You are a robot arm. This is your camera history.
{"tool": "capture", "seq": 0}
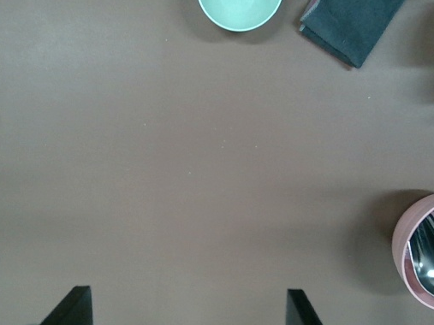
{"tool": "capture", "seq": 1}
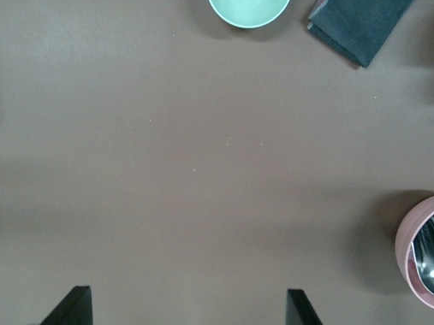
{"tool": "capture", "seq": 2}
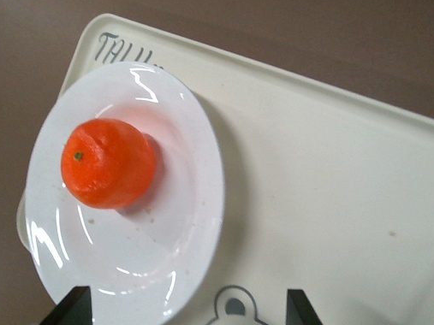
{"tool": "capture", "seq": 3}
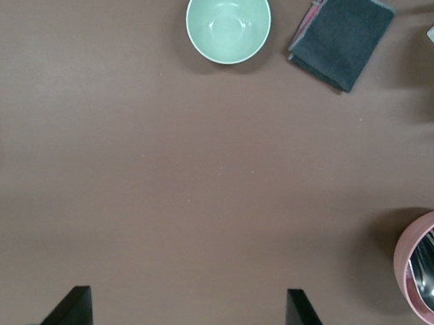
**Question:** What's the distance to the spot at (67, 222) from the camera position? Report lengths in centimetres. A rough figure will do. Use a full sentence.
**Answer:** The spot at (67, 222) appears at a camera distance of 56 centimeters.

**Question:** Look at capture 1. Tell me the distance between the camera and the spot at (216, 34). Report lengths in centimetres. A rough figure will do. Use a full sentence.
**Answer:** The range from the camera to the spot at (216, 34) is 51 centimeters.

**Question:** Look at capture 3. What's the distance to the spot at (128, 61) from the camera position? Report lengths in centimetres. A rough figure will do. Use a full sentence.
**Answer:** The depth of the spot at (128, 61) is 53 centimeters.

